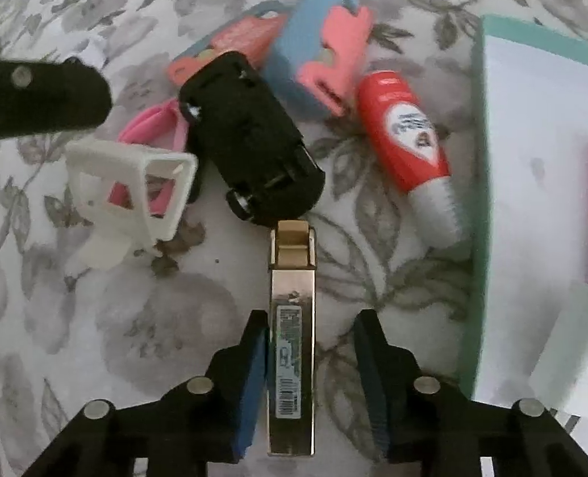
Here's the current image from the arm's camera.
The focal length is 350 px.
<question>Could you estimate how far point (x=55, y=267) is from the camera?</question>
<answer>roughly 0.155 meters</answer>
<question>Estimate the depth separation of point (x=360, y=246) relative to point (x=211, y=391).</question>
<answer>roughly 0.056 meters</answer>
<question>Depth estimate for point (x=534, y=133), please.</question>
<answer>roughly 0.126 meters</answer>
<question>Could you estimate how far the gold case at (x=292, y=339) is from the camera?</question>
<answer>roughly 0.112 meters</answer>
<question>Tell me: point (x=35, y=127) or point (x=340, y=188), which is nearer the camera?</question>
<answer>point (x=35, y=127)</answer>
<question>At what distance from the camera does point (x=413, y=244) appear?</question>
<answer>roughly 0.129 meters</answer>
